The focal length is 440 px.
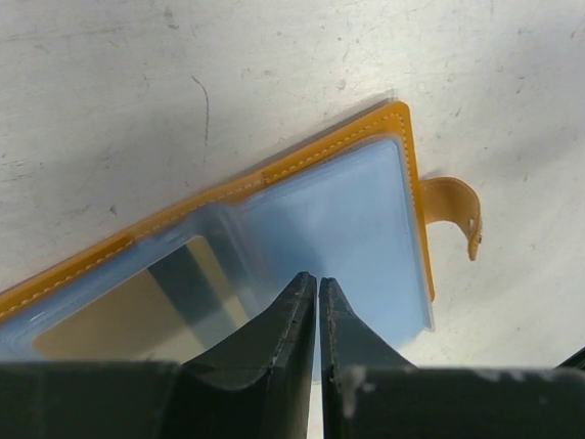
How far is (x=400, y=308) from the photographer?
7.47 inches

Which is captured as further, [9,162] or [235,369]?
[9,162]

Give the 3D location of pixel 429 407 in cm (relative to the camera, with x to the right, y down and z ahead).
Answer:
(1.0, 1.3, 3.0)

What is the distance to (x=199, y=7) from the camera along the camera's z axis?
11.7 centimetres

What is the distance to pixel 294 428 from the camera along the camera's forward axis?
0.097m

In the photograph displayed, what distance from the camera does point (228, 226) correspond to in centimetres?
14.6

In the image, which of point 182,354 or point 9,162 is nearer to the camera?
point 9,162

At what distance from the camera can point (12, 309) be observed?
0.126m

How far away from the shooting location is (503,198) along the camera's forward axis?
21.9cm

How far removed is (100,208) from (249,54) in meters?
0.060

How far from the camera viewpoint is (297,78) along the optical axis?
13.8 cm

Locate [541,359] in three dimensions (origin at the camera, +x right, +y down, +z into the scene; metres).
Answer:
(0.208, 0.117, 0.347)

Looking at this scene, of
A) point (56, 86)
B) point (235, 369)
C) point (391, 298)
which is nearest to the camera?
point (235, 369)

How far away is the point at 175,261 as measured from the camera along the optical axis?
0.142 m

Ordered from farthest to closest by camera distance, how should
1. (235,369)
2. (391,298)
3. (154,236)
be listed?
(391,298) > (154,236) > (235,369)

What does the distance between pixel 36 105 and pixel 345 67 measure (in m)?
0.088

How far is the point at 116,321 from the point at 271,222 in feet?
0.186

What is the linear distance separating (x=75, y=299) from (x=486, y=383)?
0.126 metres

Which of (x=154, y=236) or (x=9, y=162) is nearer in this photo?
(x=9, y=162)

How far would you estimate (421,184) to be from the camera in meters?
0.184

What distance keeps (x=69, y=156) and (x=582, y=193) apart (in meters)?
0.273

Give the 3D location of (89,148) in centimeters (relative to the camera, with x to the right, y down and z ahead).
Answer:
(-5.2, -1.8, 12.0)

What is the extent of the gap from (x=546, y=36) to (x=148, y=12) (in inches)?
6.37
